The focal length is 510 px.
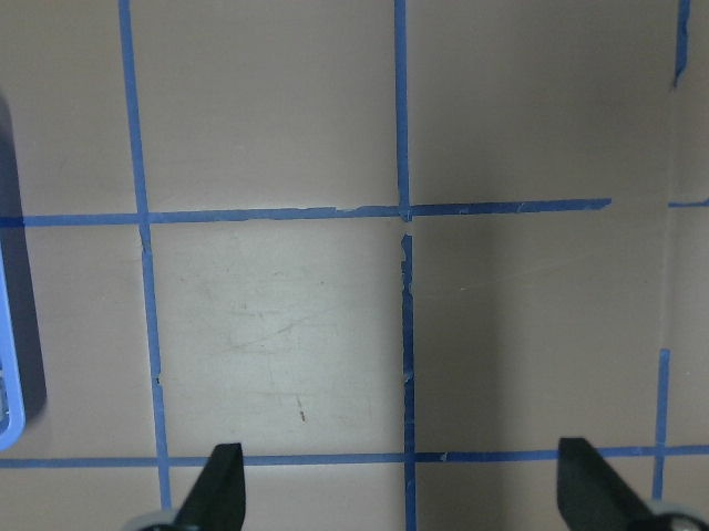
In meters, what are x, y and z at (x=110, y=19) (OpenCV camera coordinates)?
(-0.215, -0.216, 0.445)

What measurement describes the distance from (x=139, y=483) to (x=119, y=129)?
33.9 centimetres

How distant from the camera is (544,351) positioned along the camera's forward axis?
48.1 centimetres

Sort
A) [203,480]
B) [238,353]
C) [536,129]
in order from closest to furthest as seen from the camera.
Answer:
1. [203,480]
2. [536,129]
3. [238,353]

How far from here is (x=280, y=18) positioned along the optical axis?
444mm

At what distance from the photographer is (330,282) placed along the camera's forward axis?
47.4cm

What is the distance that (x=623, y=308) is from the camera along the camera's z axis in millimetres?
474

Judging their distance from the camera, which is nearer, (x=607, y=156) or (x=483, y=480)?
(x=607, y=156)

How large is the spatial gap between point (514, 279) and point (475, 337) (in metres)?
0.065

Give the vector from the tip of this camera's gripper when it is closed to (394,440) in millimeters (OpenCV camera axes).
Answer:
(24, 110, 334)

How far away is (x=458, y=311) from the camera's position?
47.7cm

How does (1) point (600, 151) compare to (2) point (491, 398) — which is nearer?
(1) point (600, 151)

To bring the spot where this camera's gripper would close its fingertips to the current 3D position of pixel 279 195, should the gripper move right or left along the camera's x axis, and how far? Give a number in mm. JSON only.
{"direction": "left", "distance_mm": 83}

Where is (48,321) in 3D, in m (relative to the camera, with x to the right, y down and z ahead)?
(-0.291, 0.051, 0.482)

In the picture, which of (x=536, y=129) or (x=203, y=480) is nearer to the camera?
(x=203, y=480)

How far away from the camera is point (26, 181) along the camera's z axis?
1.525ft

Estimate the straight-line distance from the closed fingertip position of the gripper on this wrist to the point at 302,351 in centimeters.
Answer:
33.0

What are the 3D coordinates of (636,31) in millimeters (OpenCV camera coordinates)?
(241, -204, 442)

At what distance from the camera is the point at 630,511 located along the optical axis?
0.359 ft

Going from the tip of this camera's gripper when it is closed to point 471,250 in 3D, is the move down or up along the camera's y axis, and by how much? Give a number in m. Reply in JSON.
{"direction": "up", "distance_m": 0.073}

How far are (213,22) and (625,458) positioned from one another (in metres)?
0.554

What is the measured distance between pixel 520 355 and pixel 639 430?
139 millimetres

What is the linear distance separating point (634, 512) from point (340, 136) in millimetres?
393

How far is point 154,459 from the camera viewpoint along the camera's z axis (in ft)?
1.640

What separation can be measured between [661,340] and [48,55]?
61.2 cm

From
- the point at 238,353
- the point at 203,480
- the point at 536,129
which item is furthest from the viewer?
the point at 238,353

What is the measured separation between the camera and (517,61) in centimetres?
44.6
